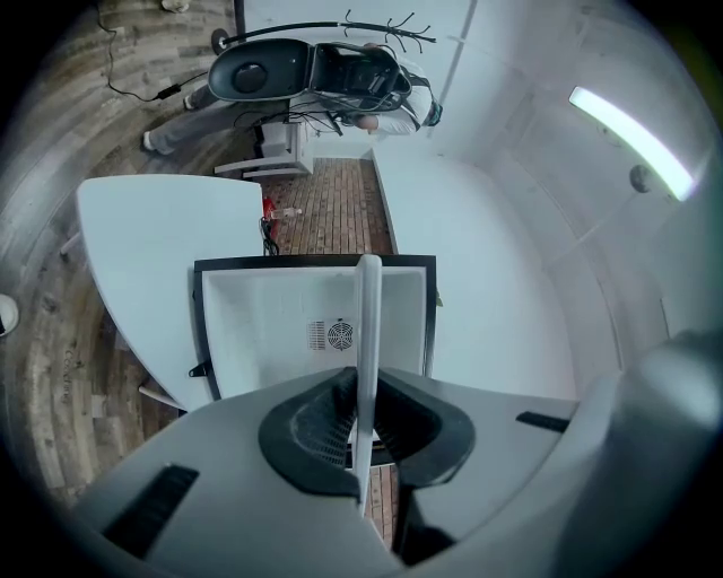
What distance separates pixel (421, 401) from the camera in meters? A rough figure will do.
about 0.06 metres
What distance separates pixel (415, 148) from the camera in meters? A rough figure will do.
about 1.85 metres
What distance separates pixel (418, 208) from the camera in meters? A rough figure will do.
about 1.33 metres
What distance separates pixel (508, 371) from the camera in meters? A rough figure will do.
about 0.82 metres
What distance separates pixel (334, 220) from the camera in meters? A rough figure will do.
about 1.32 metres
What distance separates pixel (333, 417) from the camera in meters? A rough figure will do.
about 0.08 metres
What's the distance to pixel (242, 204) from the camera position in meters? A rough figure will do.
about 0.45 metres
